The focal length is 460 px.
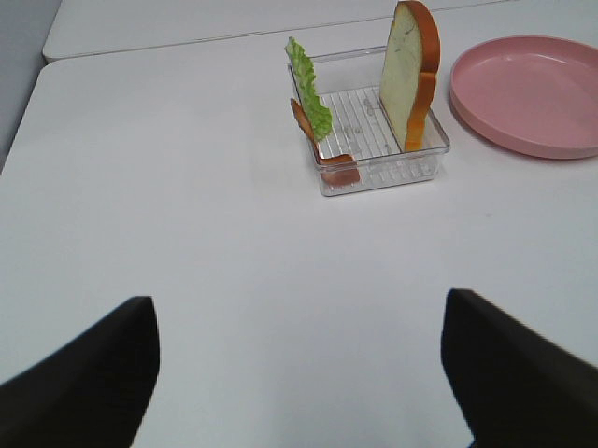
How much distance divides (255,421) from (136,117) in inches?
15.57

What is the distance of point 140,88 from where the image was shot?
0.615 m

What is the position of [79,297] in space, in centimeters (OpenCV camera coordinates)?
(-19.3, 8.3, 41.2)

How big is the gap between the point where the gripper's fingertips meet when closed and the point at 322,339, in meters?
0.267

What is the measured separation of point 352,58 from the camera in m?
0.564

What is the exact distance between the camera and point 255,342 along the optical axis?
37.6cm

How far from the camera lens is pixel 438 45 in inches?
16.76

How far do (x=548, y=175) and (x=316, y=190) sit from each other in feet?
0.788

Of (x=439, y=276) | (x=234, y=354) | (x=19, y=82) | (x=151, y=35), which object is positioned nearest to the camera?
(x=234, y=354)

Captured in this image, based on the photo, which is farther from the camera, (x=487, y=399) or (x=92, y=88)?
(x=92, y=88)

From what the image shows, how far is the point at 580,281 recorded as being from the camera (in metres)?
0.399

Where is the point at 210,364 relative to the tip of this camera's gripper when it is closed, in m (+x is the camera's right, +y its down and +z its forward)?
(-0.068, 0.095, 0.245)

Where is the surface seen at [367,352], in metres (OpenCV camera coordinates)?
(0.056, 0.118, 0.366)

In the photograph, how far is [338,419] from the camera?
1.098 feet

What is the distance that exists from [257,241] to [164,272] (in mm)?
89

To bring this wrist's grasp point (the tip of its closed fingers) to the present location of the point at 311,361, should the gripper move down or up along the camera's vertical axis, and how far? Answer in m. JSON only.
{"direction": "down", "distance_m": 0.092}

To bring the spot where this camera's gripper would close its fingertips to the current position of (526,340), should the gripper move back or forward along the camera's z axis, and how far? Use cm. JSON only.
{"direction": "back", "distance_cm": 3.0}

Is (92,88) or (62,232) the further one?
(92,88)

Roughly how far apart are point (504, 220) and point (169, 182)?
34.3 cm

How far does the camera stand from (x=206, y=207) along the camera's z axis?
474mm

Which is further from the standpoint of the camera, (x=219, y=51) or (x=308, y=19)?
(x=308, y=19)

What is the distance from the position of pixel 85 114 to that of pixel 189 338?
1.146ft

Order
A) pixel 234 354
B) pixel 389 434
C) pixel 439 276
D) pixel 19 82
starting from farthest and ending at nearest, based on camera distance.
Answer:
1. pixel 19 82
2. pixel 439 276
3. pixel 234 354
4. pixel 389 434

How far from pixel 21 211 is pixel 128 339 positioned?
0.456m

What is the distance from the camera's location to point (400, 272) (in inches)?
16.25

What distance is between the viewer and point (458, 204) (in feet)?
1.510

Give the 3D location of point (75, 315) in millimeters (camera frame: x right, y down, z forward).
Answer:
(-191, 96, 400)
